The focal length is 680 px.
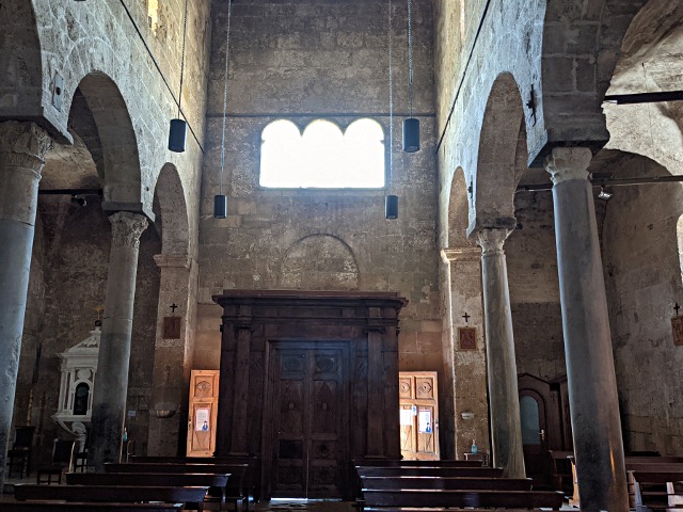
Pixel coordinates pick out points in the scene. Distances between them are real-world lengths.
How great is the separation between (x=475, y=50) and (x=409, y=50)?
19.4 ft

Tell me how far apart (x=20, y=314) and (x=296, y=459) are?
571 cm

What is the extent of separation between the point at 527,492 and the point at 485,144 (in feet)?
18.7

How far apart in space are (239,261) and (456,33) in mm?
6782

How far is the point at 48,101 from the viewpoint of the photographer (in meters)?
7.29

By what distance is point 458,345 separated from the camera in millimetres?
13664

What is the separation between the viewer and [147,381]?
50.8ft

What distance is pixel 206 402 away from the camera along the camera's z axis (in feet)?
47.1

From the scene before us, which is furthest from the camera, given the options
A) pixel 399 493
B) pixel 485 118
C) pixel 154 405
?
pixel 154 405

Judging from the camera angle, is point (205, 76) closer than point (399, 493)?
No

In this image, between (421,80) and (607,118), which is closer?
(607,118)

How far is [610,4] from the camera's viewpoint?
684 centimetres

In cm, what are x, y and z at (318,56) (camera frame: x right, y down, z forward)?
(-56, -490, 1668)

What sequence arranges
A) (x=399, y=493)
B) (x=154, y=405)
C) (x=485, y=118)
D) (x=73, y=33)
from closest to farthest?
(x=399, y=493) → (x=73, y=33) → (x=485, y=118) → (x=154, y=405)

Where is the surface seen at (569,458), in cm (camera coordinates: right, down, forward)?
(386, 343, 1165)

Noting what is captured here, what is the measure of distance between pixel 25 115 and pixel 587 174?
5839mm

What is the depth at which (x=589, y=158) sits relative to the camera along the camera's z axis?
6979 mm

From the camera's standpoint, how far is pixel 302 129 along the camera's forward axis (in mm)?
16483

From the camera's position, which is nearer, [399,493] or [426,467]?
[399,493]

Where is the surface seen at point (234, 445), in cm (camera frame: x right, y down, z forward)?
(-169, 299, 1071)

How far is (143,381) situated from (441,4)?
10.9m

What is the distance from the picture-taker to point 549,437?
14797 mm

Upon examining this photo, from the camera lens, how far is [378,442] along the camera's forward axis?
10.9m
